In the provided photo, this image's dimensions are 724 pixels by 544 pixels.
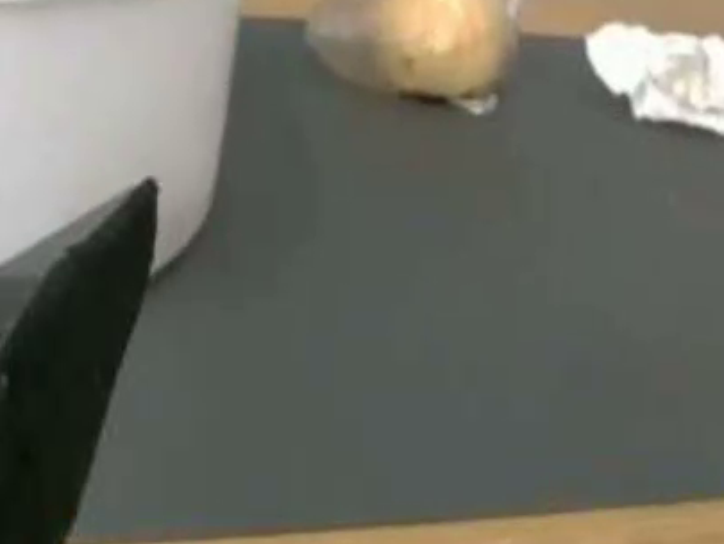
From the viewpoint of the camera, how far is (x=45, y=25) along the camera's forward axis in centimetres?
21.9

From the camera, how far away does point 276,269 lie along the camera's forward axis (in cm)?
31.4

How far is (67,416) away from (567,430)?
0.606ft

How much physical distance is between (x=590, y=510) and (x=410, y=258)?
119mm

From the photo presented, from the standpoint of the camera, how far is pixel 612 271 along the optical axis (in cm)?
34.0

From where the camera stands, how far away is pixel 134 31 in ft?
0.79

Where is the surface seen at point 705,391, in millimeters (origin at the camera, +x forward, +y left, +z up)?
(282, -114, -30)

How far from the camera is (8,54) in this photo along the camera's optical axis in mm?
217

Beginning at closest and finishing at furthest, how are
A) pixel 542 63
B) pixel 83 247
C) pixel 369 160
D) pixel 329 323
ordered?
pixel 83 247 < pixel 329 323 < pixel 369 160 < pixel 542 63

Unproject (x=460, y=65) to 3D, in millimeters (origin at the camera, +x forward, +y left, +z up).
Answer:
(460, -53, 83)

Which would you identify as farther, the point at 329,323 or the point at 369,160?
the point at 369,160

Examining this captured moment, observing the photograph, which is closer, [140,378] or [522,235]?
[140,378]

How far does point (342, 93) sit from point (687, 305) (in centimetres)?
21.2

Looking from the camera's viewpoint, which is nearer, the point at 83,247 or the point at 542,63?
the point at 83,247

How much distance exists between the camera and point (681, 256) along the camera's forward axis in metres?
0.35

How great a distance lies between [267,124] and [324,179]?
2.17 inches

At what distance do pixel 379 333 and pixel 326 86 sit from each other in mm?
203

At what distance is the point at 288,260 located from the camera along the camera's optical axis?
1.048 ft

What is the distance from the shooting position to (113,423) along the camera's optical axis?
0.24 m

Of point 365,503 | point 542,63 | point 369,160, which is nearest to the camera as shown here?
point 365,503

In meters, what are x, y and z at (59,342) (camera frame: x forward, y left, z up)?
(0.100, 0.034, -0.006)

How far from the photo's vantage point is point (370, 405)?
0.853 ft

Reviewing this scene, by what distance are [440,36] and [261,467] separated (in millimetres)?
269
